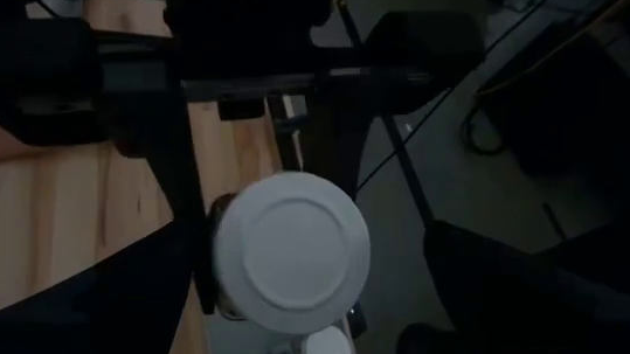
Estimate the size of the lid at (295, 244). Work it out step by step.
Actual size ≈ 4.6 cm
Opposite edges: (257, 322), (327, 181)
Size in the image = √((327 - 257)² + (322 - 181)²) = 157 px
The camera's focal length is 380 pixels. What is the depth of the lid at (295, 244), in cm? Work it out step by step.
Depth = focal length · actual size / size in the image = 380 · 4.6 / 157 = 11.1 cm
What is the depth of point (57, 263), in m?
0.409
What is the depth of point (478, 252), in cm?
8.4
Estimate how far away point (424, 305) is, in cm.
150.5
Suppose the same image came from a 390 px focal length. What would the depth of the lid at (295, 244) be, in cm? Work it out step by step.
Depth = focal length · actual size / size in the image = 390 · 4.6 / 157 = 11.4 cm
